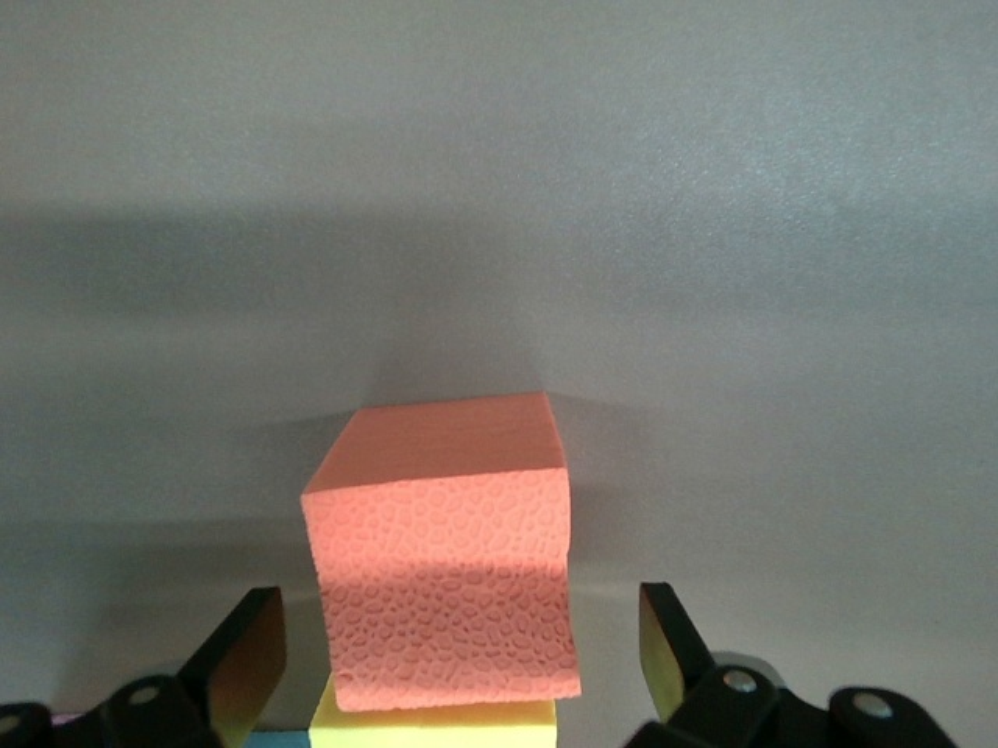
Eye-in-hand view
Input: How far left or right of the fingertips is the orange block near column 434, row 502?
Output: For the orange block near column 434, row 502: 0.4 centimetres left.
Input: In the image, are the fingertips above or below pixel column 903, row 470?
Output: In the image, the fingertips are below pixel column 903, row 470.
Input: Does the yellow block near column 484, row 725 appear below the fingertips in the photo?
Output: Yes.
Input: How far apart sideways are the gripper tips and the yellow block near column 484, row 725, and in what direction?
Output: I'd say 0.6 centimetres right.
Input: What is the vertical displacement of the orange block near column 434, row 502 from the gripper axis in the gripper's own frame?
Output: 3.6 centimetres up in the wrist view.
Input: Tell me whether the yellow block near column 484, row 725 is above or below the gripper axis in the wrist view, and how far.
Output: Moving 2.3 centimetres down aligns it.
